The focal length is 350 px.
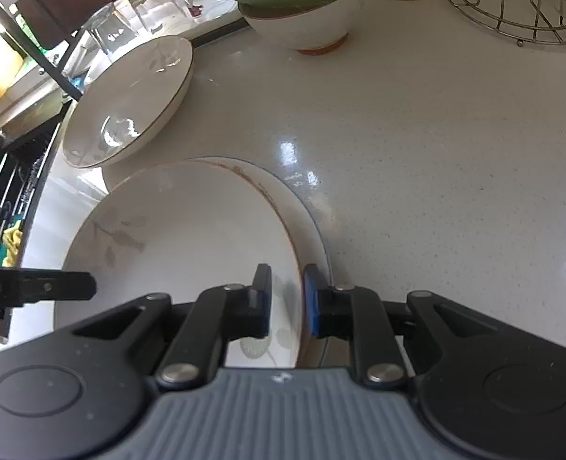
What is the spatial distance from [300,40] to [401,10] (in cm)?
11.6

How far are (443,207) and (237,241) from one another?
12.2 cm

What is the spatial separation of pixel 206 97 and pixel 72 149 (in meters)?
0.17

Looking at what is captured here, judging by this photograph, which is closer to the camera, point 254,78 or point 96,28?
point 254,78

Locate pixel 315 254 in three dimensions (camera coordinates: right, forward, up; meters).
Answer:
(0.014, 0.155, -0.011)

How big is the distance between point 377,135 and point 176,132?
0.19 m

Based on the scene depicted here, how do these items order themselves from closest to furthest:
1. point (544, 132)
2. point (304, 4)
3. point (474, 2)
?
point (544, 132) → point (304, 4) → point (474, 2)

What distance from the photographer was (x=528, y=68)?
20.4 cm

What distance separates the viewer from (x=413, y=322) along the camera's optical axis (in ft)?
0.28

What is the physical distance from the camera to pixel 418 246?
0.19m

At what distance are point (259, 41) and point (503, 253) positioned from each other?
30.4cm

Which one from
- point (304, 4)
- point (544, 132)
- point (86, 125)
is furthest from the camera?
point (86, 125)

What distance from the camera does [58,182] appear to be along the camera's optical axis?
0.37m

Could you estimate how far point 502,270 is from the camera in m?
0.17

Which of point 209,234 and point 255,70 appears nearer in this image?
point 209,234

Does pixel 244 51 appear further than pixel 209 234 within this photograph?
Yes

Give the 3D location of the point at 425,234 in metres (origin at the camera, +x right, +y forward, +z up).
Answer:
(0.083, 0.193, -0.004)

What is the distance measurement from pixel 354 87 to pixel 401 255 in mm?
142

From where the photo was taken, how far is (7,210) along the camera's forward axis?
21.00 inches

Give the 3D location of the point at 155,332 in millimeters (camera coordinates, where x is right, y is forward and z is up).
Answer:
(-31, 78, -25)

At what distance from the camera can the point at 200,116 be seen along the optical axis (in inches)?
12.14

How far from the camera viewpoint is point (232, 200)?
0.560ft

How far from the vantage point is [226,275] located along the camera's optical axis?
0.19 m
